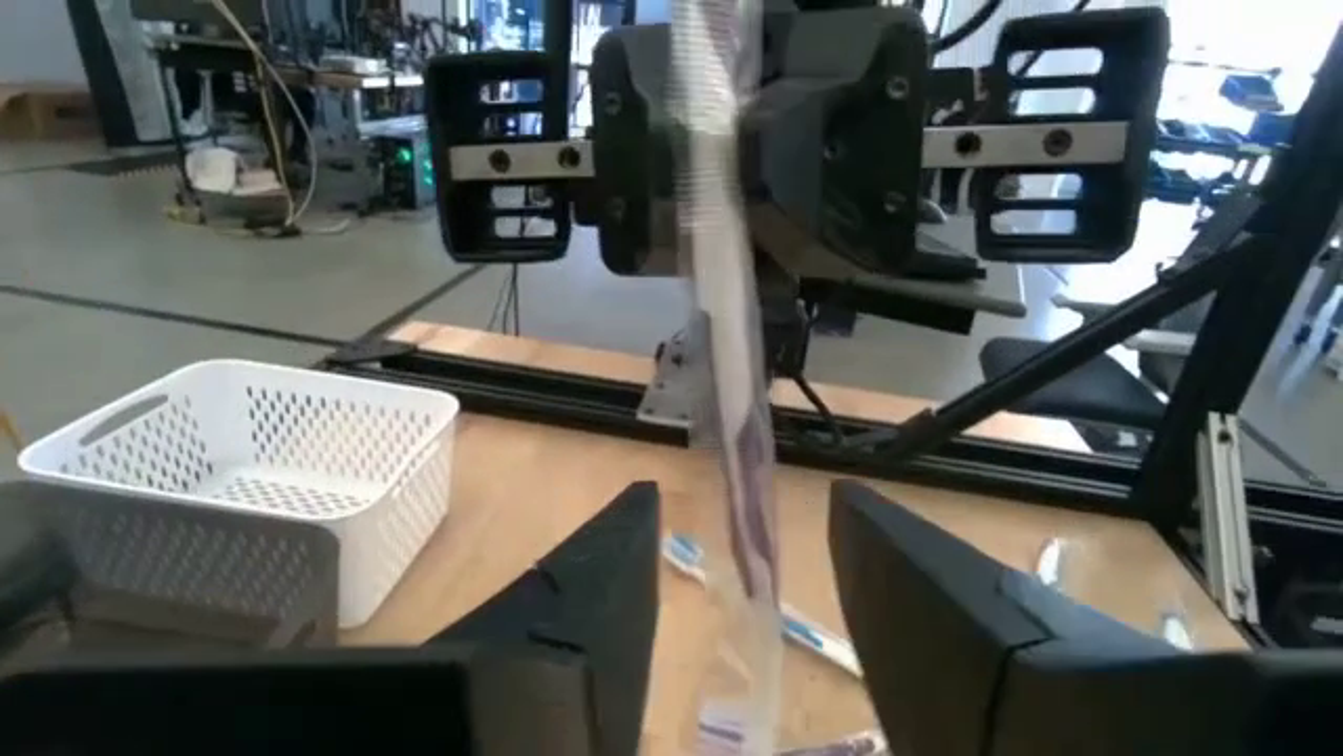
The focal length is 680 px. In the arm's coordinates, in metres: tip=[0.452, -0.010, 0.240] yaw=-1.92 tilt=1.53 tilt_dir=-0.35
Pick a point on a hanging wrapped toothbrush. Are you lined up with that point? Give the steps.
Hanging wrapped toothbrush: at (722, 379)
Spot straight below the gripper: below the picture
Gap right in the picture ≈ -0.004 m
Gap up in the picture ≈ 0.013 m
Picture right, in the arm's axes = (cos(yaw), sin(yaw)) = (cos(-1.92), sin(-1.92)) = (-0.342, -0.940)
Picture up, in the arm's axes = (-sin(yaw), cos(yaw)) = (0.940, -0.342)
Move = gap right × picture right + gap up × picture up = -0.004 × (-0.342, -0.940) + 0.013 × (0.940, -0.342) = (0.014, -0.001) m
Target = tip + move = (0.452, -0.010) + (0.014, -0.001) = (0.466, -0.011) m
Length of the move = √(0.014² + (-0.001)²) = 0.014 m
Lined up (within 0.02 m)? 0.014 < 0.02, so yes
